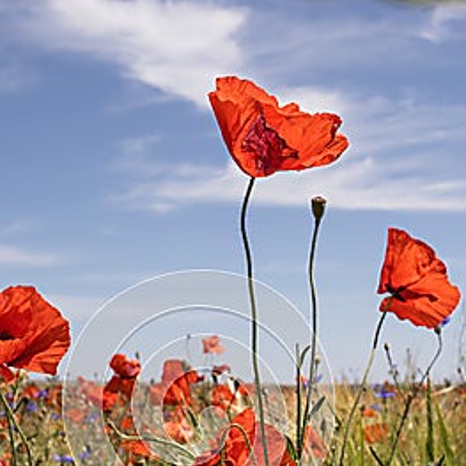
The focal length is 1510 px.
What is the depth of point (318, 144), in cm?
84.0
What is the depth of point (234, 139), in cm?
82.1
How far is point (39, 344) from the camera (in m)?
0.917
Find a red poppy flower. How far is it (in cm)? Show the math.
Position in the image: (271, 130)
Edges: (211, 105), (337, 156)
Apparent span = sqrt((337 - 211)^2 + (156 - 105)^2) = 136 px
Physical span: about 7.4 cm
Distance from the camera = focal length * physical span / apparent span = 1510 * 7.4 / 136 = 82.2 cm
